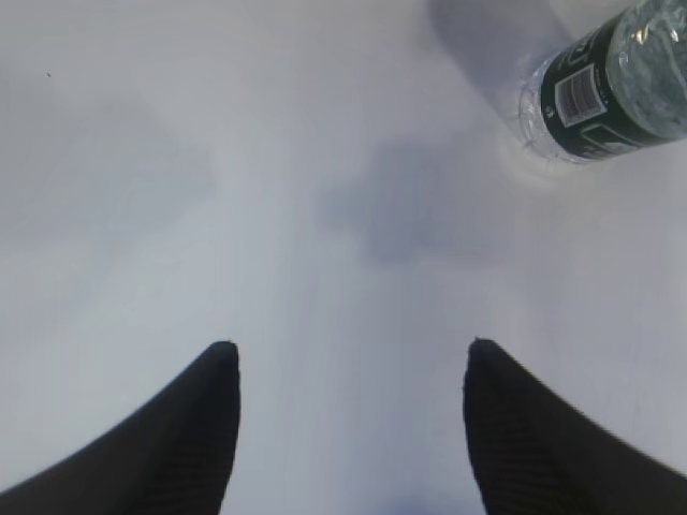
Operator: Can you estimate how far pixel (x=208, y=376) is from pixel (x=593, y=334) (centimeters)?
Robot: 25.2 centimeters
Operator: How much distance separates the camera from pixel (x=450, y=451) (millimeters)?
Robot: 279 millimeters
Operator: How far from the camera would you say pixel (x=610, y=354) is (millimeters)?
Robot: 293 millimeters
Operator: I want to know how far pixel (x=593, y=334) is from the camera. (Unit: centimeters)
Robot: 29.1 centimeters
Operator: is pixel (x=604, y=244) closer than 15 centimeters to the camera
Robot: No
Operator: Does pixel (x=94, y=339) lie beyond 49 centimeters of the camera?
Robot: No
